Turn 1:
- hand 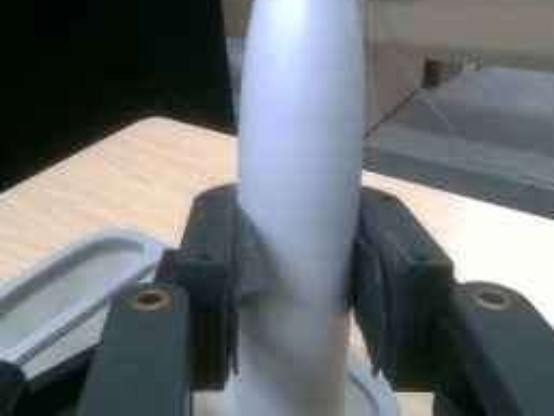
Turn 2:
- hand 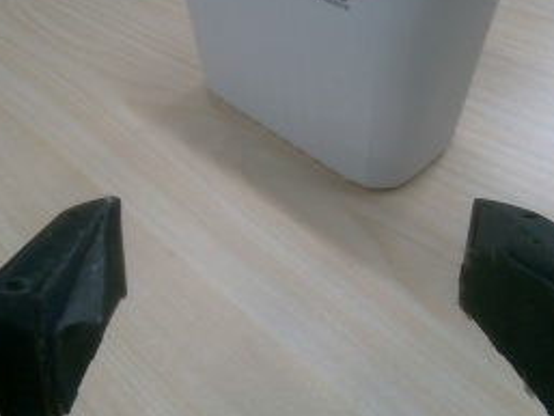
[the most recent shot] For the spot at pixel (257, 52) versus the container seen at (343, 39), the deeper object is the spot at pixel (257, 52).
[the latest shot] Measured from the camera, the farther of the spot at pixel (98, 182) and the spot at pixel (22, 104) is the spot at pixel (22, 104).
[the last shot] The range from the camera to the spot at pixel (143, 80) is 29 cm.
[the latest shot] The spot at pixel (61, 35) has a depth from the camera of 34 cm.
